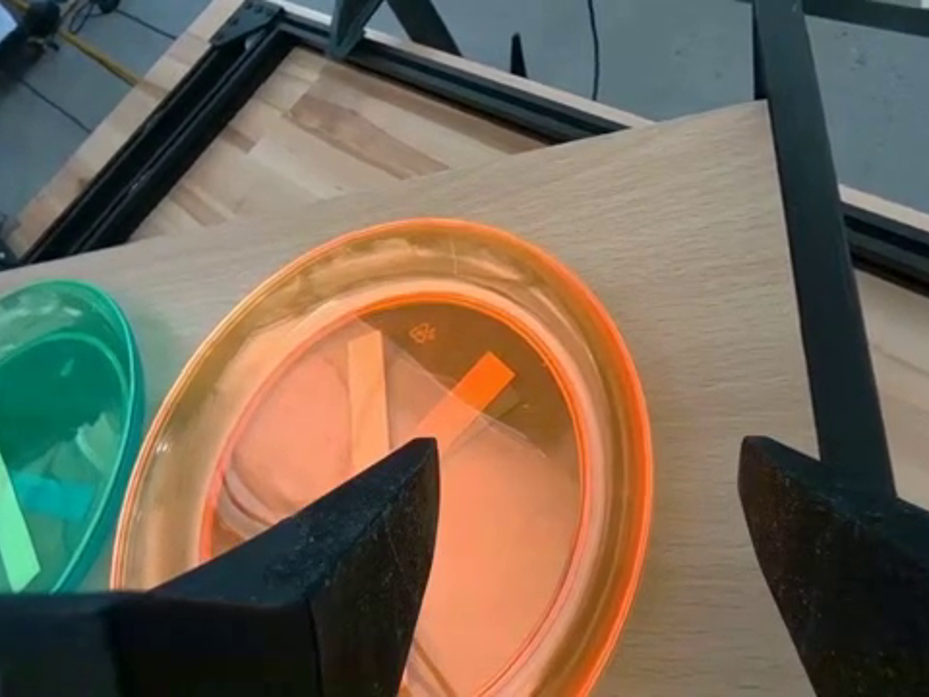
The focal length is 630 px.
What is the lateral distance, with direction, from the gripper tips to the orange plate @ column 422, row 332, in meters? No need to be exact. Just the number. Positive means right.
Answer:
-0.05
How far to the left or right of where the gripper is pointing is the green plate @ column 31, row 370, in meters? No need to be exact. Just the number. Positive means right.
Answer:
-0.22
